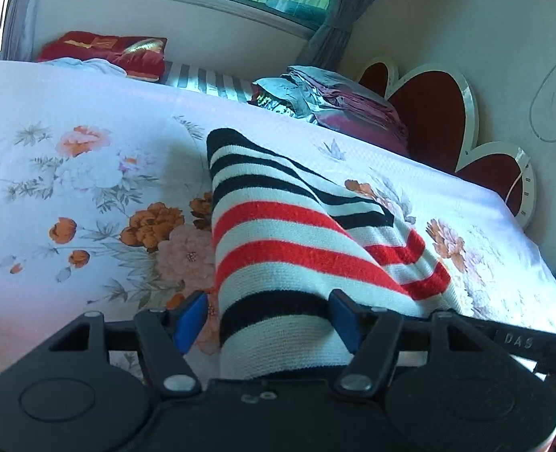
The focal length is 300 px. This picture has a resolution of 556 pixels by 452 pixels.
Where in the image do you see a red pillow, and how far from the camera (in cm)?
(115, 51), 108.1 cm

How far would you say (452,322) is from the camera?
0.276ft

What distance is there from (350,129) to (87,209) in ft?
2.94

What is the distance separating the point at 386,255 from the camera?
0.24 meters

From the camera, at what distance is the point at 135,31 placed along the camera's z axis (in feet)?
4.28

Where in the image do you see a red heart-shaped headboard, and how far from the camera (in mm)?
[436,115], 1236 mm

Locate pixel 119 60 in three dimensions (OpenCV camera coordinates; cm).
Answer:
(-67.8, -71.9, 101.5)

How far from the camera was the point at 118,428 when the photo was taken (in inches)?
1.62

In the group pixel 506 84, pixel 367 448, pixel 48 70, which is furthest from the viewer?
pixel 506 84

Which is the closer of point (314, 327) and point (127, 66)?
point (314, 327)

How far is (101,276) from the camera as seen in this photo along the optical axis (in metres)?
0.17

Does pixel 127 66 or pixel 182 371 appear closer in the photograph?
pixel 182 371

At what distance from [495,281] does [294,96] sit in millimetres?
964

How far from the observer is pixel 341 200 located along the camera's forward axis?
28.3 cm

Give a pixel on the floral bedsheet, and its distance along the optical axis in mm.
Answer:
(75, 179), 217 mm

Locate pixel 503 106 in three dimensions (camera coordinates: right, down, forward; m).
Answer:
(0.987, -0.517, 0.945)

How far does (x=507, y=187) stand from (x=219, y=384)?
1.21m

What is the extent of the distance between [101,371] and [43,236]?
0.562 ft

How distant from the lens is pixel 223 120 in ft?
1.32

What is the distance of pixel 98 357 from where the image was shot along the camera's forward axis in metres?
0.06
